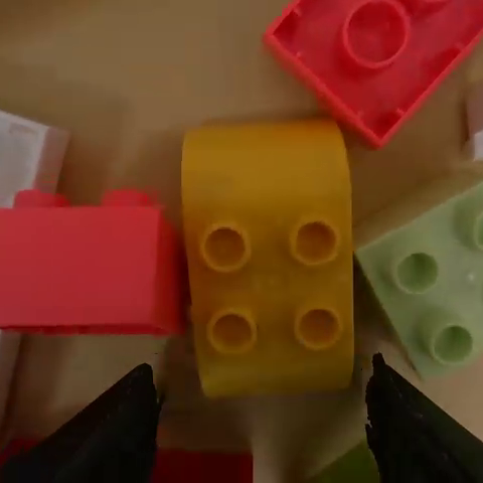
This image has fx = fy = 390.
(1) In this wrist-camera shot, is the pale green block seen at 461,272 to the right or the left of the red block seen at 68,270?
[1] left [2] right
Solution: [2]
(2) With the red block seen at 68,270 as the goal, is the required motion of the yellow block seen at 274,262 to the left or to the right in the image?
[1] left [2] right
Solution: [1]
